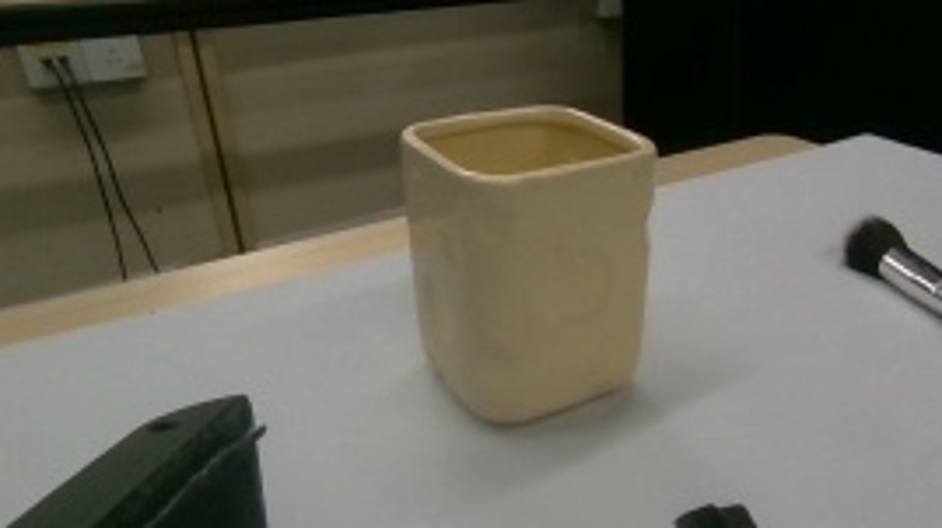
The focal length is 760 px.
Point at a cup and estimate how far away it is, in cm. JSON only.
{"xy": [492, 243], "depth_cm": 26.5}
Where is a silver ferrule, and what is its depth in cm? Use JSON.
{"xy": [912, 277], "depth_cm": 40.9}
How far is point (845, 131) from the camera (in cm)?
129.4
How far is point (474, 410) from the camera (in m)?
0.313
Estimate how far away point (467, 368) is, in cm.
30.4
